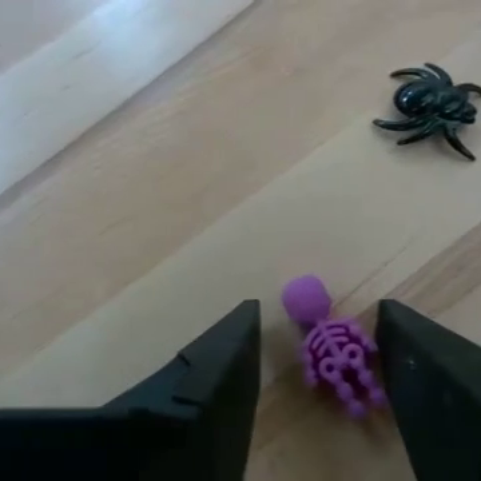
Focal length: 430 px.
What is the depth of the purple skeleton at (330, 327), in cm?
10.0
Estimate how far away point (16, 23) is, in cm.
14.3
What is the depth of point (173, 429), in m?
0.04
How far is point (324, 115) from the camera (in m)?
0.12
